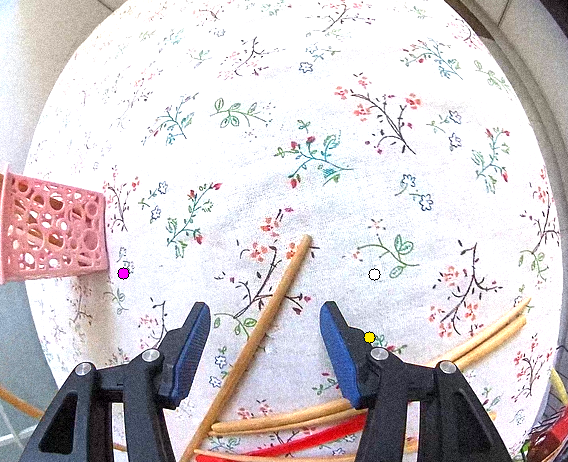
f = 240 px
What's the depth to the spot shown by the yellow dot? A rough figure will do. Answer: 12cm
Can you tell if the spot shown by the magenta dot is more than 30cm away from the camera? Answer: no
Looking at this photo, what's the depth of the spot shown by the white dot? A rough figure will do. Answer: 12cm
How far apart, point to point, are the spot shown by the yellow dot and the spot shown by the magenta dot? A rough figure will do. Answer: 18cm
